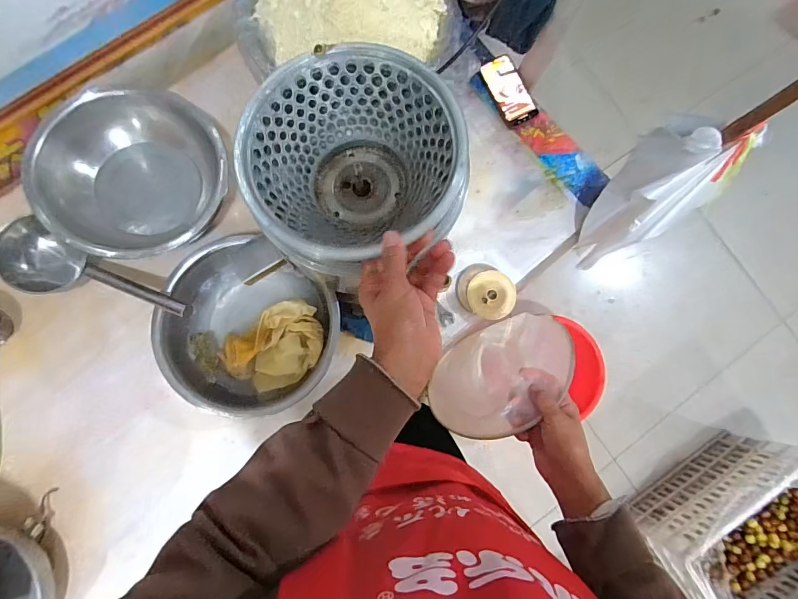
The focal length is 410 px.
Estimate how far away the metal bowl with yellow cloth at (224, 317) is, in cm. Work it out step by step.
Opposite edges: (151, 324), (339, 324)
Physical size across the line of sight: about 35.8 cm
Size in pixels = 339 - 151 = 188 px
Depth = focal length * physical size / size in pixels = 410 * 35.8 / 188 = 78.1 cm
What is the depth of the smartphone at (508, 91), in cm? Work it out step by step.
Opposite edges: (492, 59), (525, 121)
Physical size across the line of sight: about 15.6 cm
Size in pixels = sqrt((525 - 492)^2 + (121 - 59)^2) = 70 px
Depth = focal length * physical size / size in pixels = 410 * 15.6 / 70 = 91.4 cm
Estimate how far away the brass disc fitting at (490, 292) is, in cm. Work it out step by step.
Opposite edges: (455, 292), (516, 292)
Physical size across the line of sight: about 12.4 cm
Size in pixels = 516 - 455 = 61 px
Depth = focal length * physical size / size in pixels = 410 * 12.4 / 61 = 83.3 cm
